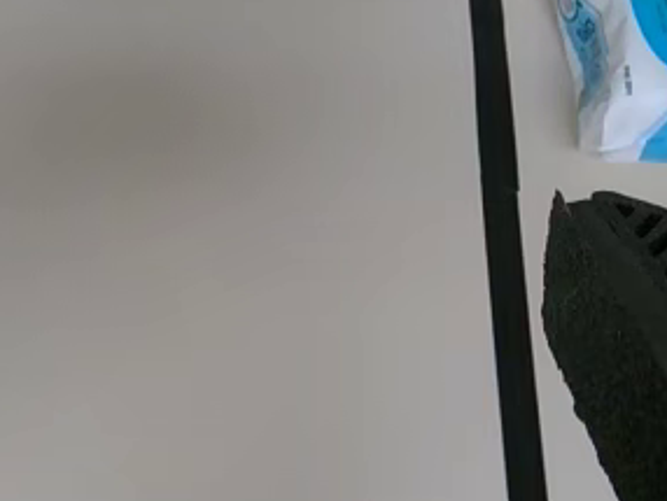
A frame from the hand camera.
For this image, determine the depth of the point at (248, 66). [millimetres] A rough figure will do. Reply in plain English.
Approximately 487 millimetres.
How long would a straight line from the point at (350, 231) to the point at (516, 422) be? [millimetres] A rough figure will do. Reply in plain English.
Just about 119 millimetres.
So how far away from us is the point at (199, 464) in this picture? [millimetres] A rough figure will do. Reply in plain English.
The depth is 419 millimetres.
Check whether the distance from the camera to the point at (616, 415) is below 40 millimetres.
no
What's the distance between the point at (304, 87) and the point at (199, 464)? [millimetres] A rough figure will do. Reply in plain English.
It comes to 199 millimetres.
